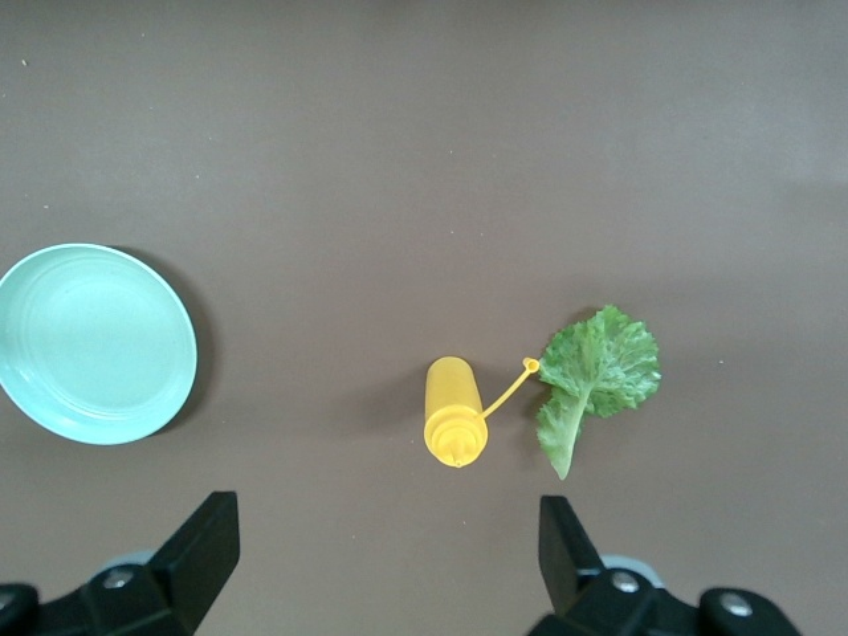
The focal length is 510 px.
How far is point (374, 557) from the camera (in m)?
0.563
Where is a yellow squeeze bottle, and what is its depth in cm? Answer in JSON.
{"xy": [455, 429], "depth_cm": 37.1}
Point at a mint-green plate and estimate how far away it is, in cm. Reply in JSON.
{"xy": [98, 345], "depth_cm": 50.6}
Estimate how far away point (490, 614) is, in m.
0.579
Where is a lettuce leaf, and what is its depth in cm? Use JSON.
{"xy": [599, 365], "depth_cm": 49.7}
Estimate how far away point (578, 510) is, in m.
0.553
